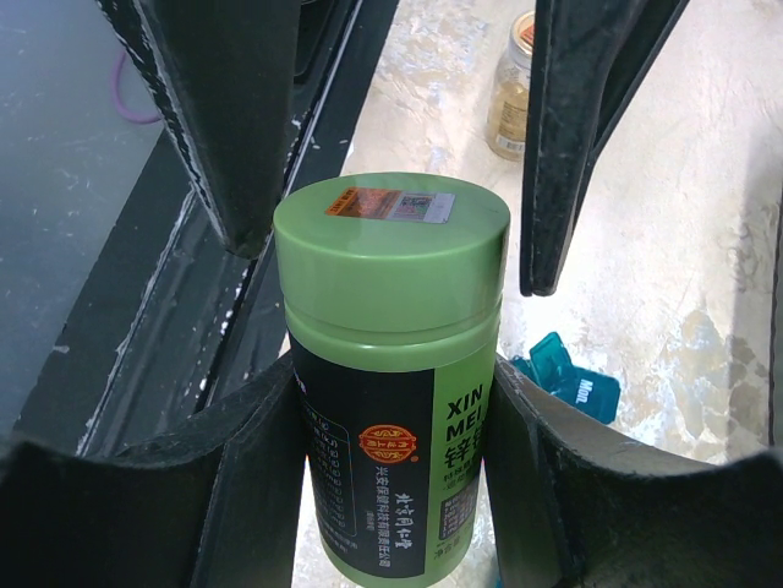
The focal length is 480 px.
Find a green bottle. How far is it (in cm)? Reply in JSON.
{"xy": [393, 257], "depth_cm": 8.1}
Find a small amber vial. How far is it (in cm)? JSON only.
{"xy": [507, 119], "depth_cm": 32.9}
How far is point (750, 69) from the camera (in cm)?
38.0
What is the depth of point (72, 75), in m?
0.41
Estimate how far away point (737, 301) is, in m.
0.32
